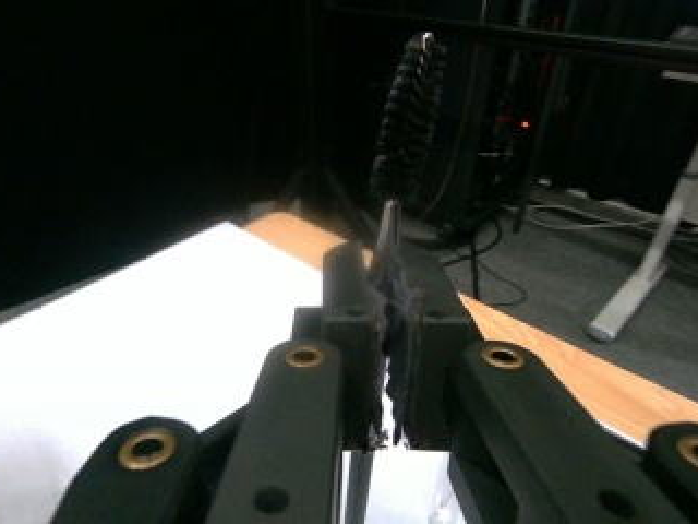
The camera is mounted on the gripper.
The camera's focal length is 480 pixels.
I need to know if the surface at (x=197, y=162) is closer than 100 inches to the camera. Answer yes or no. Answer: yes
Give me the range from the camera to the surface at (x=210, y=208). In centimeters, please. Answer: 144.3 centimeters
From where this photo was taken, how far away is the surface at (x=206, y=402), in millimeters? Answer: 394 millimeters
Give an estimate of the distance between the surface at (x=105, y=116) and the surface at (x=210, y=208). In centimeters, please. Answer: 42.2 centimeters
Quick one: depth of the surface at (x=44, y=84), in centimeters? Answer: 96.2 centimeters
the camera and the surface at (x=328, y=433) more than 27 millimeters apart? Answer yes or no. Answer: yes
